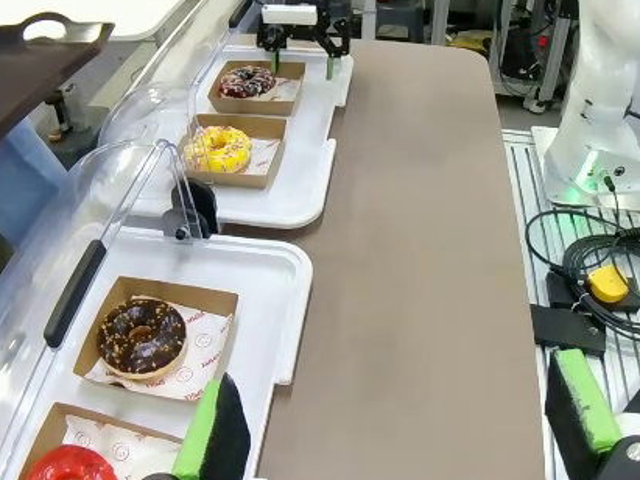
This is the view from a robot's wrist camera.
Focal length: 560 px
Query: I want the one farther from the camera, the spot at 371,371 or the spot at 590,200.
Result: Probably the spot at 590,200.
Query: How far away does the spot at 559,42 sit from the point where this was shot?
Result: Depth: 216.5 centimetres.
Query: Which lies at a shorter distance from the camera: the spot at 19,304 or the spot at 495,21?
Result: Looks like the spot at 19,304.
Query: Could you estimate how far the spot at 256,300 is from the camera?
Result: I'd say 61.2 centimetres.
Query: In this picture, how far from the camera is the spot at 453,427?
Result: It's 51.4 centimetres away.
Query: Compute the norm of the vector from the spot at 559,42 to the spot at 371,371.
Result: approx 211.3 centimetres
